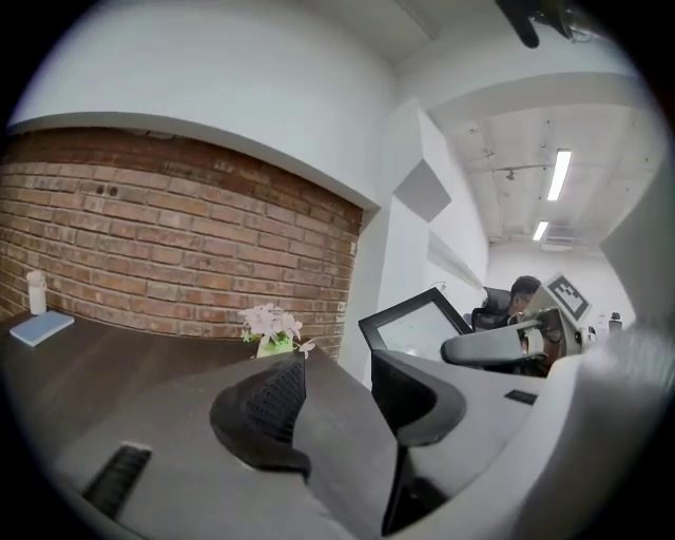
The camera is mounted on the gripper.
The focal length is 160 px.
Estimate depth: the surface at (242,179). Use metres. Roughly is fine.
0.49 m

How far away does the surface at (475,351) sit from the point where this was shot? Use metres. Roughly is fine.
0.11 m

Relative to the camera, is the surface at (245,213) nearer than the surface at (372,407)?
no

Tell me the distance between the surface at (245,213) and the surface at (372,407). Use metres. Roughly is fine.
0.72 m

